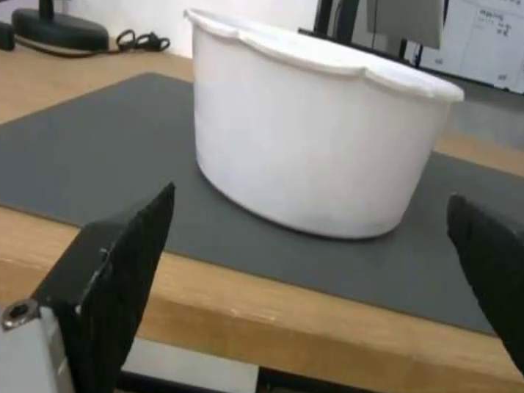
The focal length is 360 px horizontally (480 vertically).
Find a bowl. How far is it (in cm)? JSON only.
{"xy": [313, 146], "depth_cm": 22.8}
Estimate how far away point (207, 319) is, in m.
0.20
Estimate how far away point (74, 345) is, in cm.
7.8
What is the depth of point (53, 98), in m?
0.38
